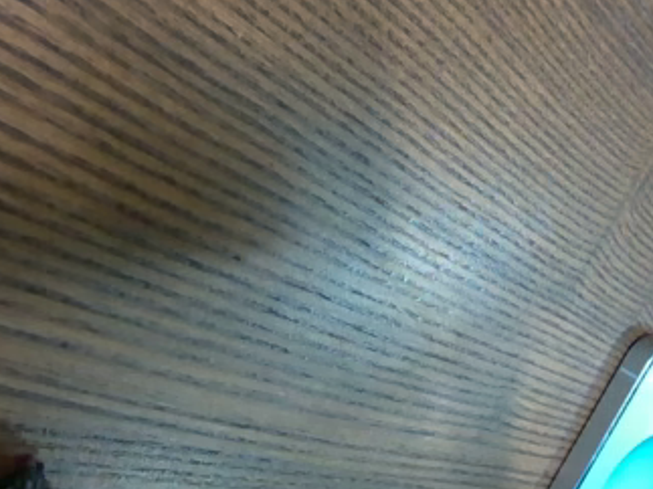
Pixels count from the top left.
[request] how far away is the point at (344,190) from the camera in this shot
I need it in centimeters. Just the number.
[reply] 10.9
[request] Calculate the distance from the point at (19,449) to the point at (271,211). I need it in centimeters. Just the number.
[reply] 5.0
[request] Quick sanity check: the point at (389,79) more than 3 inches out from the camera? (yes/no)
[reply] Yes.
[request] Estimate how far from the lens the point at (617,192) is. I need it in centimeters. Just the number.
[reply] 14.9
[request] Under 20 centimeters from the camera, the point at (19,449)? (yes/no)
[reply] Yes.
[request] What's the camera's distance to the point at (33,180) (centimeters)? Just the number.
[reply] 8.3
